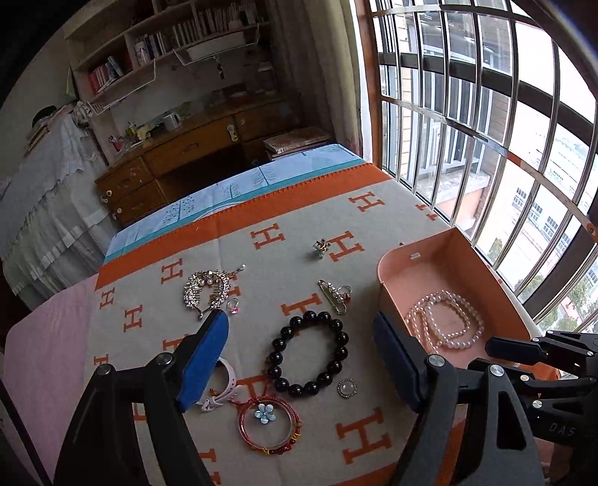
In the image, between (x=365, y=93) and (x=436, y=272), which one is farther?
(x=365, y=93)

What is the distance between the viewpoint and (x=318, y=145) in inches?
34.71

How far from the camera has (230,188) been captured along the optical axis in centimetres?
48.7

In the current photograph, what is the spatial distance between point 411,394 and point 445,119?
0.770 metres

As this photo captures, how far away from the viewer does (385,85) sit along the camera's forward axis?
710 millimetres

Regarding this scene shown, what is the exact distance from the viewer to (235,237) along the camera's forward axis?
36.7 centimetres

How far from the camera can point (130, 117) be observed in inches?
41.07

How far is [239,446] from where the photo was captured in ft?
0.538

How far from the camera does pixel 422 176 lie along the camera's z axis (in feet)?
2.663

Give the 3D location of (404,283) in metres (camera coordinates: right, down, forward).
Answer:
(0.127, 0.035, 0.251)

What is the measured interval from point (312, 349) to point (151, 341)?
224 mm

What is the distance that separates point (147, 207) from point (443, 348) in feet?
4.485

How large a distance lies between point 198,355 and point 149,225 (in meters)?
0.511

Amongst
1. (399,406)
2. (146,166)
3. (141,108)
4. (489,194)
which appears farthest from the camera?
(141,108)

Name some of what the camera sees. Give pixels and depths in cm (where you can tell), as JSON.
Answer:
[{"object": "small ornament", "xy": [321, 248], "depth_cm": 30.1}, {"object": "wooden desk", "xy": [179, 157], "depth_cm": 96.5}, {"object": "pin", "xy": [336, 294], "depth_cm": 26.1}, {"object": "black bead bracelet", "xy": [308, 353]}, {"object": "pink box", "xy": [460, 258], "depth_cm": 23.8}, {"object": "red bangle", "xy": [269, 426]}]

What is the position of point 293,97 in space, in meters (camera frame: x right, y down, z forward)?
(-0.018, -0.766, 0.937)

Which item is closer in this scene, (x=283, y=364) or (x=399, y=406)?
(x=399, y=406)

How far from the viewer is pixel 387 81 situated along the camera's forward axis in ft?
2.290
